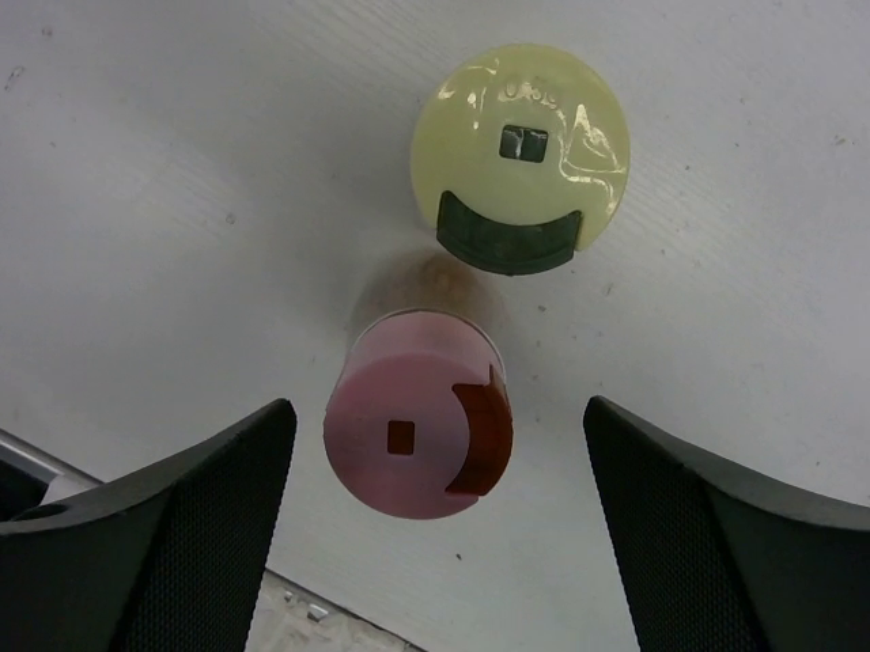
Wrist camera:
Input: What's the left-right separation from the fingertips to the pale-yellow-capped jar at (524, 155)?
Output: Right by 1.7 cm.
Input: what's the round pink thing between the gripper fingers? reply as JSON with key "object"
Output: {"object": "container with a round pink lid"}
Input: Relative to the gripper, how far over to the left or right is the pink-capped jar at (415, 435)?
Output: Left by 0.6 cm.
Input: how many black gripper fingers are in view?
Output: two
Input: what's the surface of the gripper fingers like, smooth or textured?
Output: textured, fine dotted or mesh-like pattern
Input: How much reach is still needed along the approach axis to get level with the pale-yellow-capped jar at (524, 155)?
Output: 1.4 cm.
